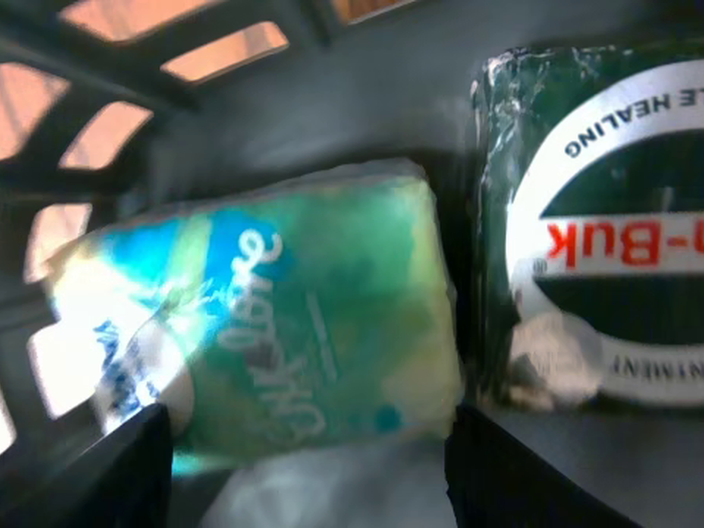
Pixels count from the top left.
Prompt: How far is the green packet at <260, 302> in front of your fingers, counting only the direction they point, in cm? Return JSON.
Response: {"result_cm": 0.5}

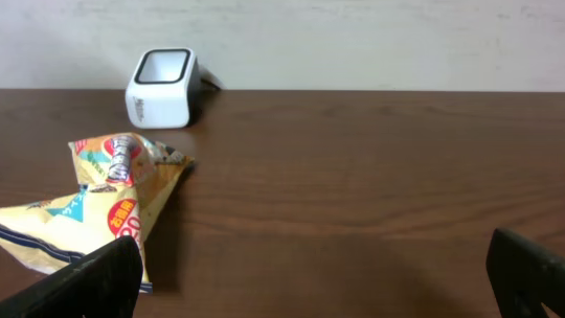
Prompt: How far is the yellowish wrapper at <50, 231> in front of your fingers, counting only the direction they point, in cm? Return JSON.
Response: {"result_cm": 10.7}

